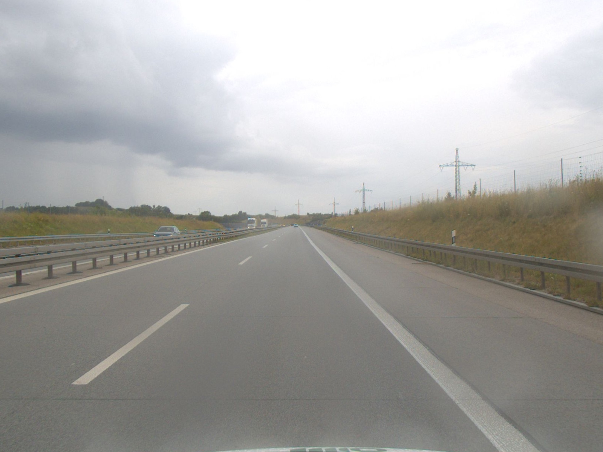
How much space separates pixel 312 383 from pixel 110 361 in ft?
7.88

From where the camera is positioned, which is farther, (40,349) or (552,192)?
(552,192)

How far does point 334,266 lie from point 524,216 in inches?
315

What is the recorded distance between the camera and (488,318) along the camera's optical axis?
33.6ft

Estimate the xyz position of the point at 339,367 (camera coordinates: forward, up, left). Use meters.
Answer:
(6.57, -1.46, -0.41)

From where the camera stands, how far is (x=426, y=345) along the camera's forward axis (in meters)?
7.89

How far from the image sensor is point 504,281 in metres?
16.4

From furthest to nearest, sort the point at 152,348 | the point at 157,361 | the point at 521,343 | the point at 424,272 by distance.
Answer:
1. the point at 424,272
2. the point at 521,343
3. the point at 152,348
4. the point at 157,361

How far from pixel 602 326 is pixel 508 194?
2030 cm

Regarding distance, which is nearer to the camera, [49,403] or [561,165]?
[49,403]

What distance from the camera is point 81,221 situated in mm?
69613

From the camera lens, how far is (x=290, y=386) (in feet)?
19.2

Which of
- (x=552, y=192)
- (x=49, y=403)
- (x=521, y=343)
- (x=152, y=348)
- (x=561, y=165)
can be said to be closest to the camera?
(x=49, y=403)

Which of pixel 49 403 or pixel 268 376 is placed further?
pixel 268 376

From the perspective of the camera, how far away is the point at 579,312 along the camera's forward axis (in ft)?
36.4

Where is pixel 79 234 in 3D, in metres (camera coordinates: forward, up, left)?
(62.00, -0.82, 22.54)

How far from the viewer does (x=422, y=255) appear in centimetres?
2784

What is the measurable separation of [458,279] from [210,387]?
13069mm

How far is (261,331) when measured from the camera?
8.77 meters

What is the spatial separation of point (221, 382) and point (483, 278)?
44.7 ft

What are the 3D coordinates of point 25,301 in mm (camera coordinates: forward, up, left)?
(12072, -1429, 5455)

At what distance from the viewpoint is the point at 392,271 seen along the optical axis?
2019 cm

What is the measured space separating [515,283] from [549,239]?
4161 mm
